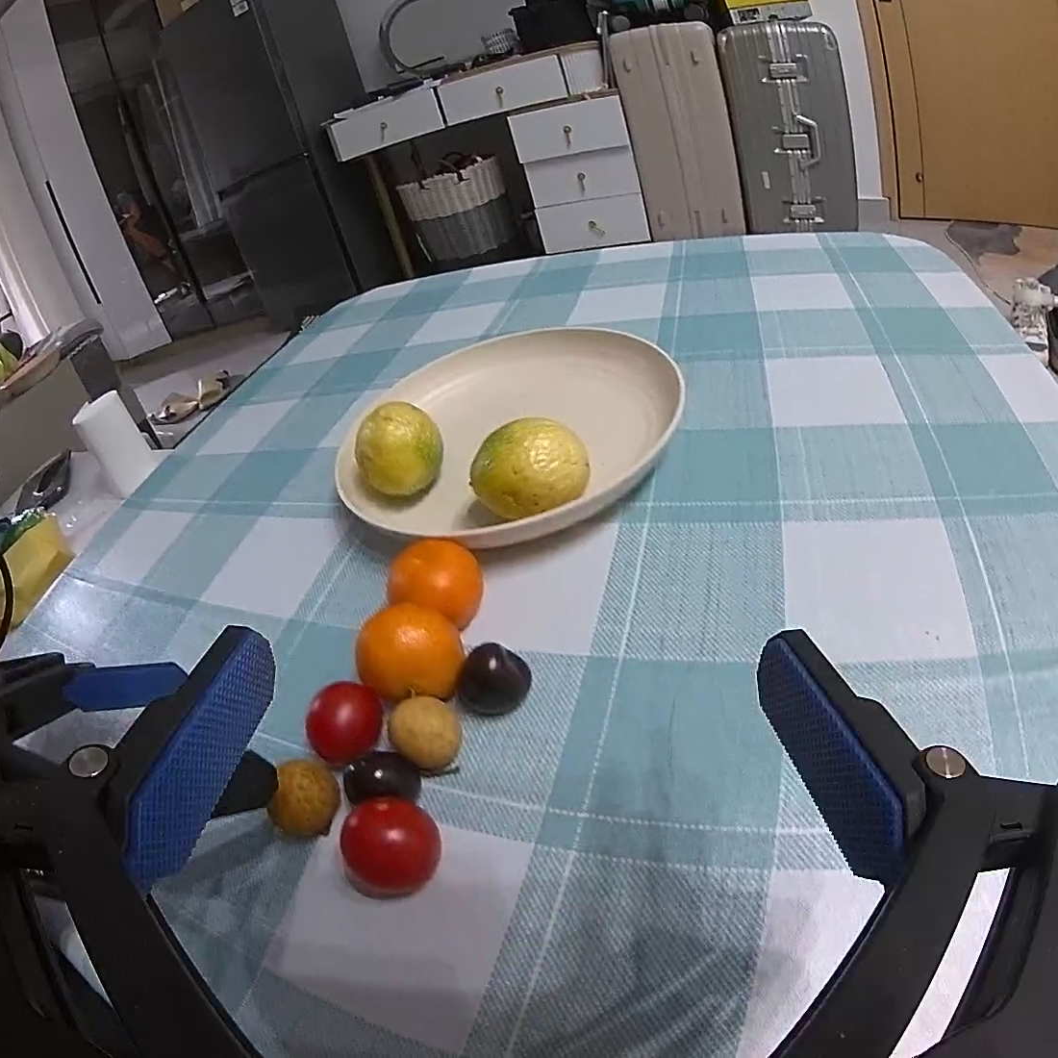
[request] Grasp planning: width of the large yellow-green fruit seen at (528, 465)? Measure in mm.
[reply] That'd be about 57mm.
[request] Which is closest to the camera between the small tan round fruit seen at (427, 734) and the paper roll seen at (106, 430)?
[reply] The small tan round fruit is the nearer one.
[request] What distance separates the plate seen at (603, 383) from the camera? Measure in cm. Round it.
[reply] Close to 38cm.
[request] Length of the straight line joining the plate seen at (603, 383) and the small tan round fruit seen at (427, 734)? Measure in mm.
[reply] About 258mm.
